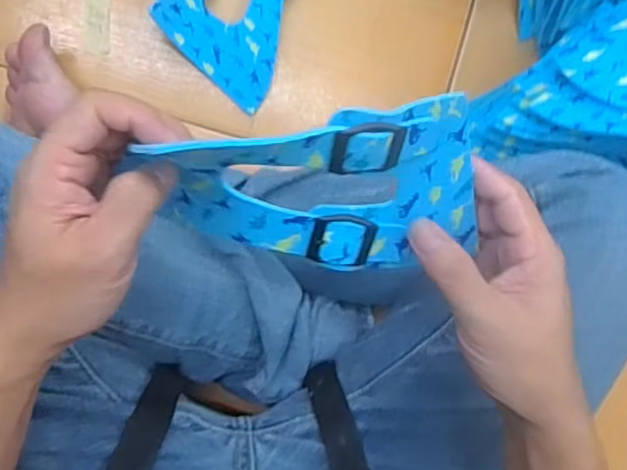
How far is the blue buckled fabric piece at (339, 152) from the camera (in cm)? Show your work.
Opposite edges: (124, 168), (468, 118)
Actual size ~ 16.4 cm
Apparent size = sqrt((468 - 124)**2 + (168 - 118)**2) = 348 px
Focal length ~ 640 px
Distance from the camera = focal length * actual size / apparent size = 640 * 16.4 / 348 = 30.2 cm
